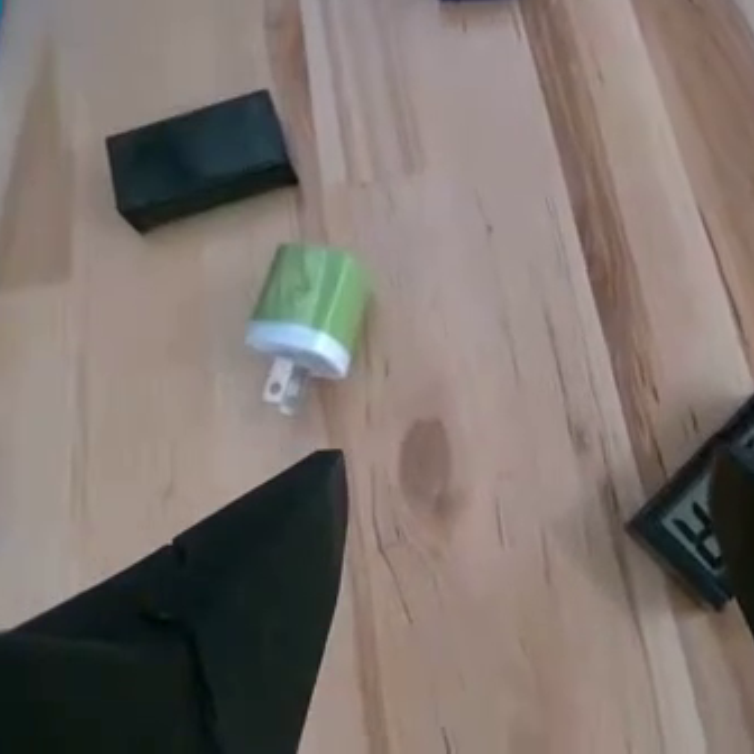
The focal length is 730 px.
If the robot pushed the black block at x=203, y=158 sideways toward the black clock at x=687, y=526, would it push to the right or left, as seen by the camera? right
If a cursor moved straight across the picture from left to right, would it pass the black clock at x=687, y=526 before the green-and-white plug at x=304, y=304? no
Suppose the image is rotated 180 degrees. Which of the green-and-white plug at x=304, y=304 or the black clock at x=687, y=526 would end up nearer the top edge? the black clock
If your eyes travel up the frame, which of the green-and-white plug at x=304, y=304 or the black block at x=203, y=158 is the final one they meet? the black block
